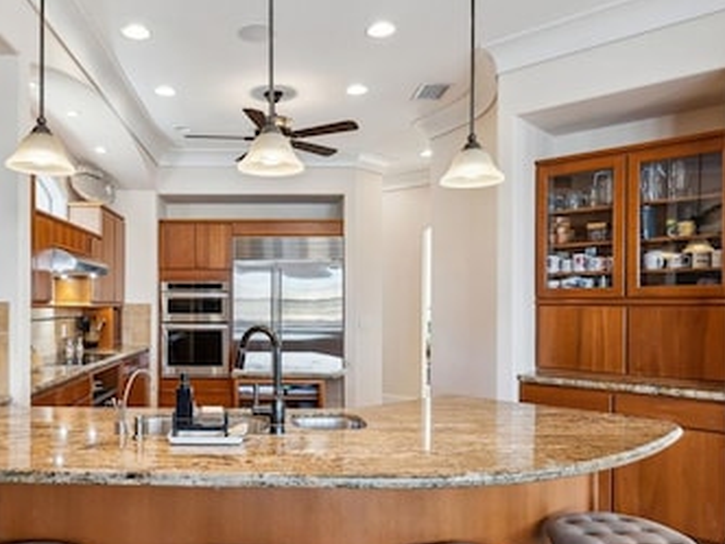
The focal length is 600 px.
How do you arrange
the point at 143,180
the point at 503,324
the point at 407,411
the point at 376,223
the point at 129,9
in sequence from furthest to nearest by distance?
the point at 376,223
the point at 143,180
the point at 503,324
the point at 129,9
the point at 407,411

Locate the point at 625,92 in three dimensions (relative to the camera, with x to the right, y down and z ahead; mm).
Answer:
(1381, -966, 3722)

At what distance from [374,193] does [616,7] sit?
128 inches

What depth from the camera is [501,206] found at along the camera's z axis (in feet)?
13.3

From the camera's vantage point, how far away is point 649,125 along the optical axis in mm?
4181

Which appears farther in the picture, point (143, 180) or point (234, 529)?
point (143, 180)

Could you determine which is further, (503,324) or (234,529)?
(503,324)

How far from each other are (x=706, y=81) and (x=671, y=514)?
2.27m

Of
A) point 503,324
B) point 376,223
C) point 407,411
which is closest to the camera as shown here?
point 407,411

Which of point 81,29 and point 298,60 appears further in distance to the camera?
point 298,60

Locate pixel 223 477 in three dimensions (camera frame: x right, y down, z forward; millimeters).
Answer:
(-343, 506, 1426)

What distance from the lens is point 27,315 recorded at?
8.62 ft

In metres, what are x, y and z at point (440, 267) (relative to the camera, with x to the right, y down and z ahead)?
(0.55, -0.02, 4.91)

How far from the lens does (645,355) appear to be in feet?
12.8

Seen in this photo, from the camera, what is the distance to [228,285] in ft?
19.7

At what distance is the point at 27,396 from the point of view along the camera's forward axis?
2622mm

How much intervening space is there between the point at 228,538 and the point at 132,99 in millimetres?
3600

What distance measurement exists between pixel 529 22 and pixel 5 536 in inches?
142

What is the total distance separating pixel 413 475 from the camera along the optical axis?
151 centimetres

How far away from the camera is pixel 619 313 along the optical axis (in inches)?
156

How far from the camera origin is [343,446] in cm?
175

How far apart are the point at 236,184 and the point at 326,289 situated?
1.41m

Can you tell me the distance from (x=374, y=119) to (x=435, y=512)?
158 inches
